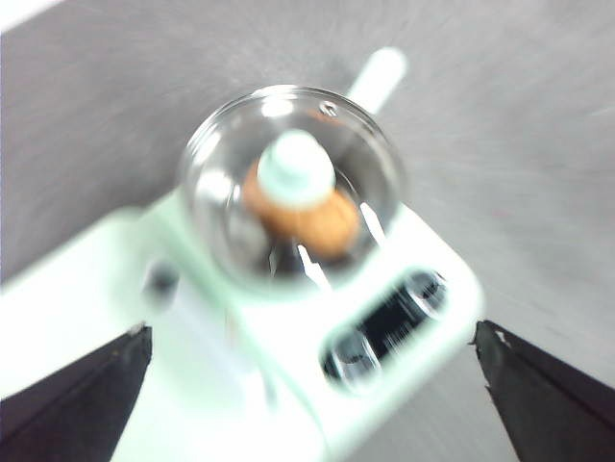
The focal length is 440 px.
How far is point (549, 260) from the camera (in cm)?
44.9
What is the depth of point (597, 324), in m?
0.431
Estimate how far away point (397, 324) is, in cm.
36.4
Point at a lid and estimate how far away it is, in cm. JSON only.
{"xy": [291, 172], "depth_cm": 26.7}
